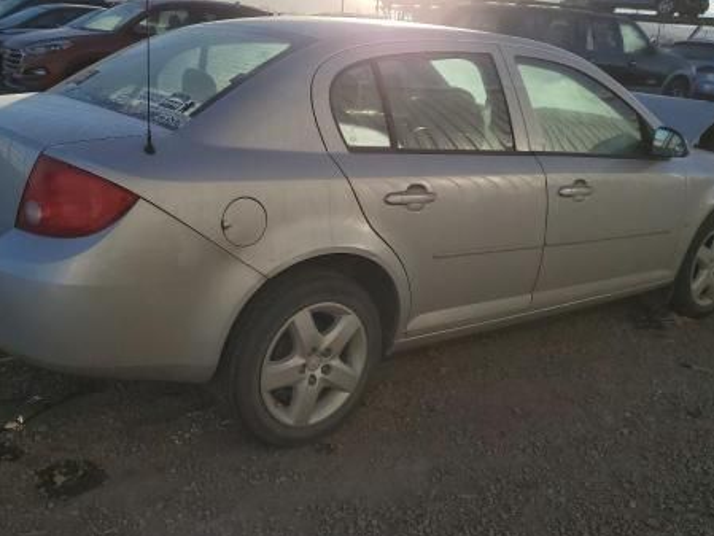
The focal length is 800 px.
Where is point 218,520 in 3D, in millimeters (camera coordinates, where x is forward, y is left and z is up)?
(2610, 450, -822)

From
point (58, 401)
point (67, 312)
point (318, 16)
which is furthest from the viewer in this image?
point (318, 16)

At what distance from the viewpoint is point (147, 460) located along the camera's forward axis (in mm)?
2896

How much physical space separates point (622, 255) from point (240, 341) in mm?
2167

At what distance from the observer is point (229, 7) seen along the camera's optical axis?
12.1 metres

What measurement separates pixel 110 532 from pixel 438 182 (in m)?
1.72

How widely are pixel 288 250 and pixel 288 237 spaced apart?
4 cm

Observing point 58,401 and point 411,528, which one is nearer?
point 411,528

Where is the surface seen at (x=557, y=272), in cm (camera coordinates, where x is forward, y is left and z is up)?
(374, -93, -2)

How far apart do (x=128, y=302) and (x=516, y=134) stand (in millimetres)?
1857

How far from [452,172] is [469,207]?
164 millimetres

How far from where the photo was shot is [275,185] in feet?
8.86

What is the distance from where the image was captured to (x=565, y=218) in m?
3.64

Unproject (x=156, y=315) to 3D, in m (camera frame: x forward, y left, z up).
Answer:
(2.58, 0.65, -0.15)

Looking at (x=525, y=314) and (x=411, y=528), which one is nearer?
(x=411, y=528)

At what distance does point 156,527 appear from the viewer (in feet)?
8.35

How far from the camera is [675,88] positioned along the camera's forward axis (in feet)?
47.4

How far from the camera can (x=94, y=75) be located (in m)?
3.51

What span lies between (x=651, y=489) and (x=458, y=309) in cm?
101

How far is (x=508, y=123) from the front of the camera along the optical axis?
11.4 feet

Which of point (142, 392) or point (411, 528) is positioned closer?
point (411, 528)

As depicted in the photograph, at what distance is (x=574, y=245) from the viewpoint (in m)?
3.74

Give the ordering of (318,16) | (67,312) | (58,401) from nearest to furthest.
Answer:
(67,312) → (58,401) → (318,16)
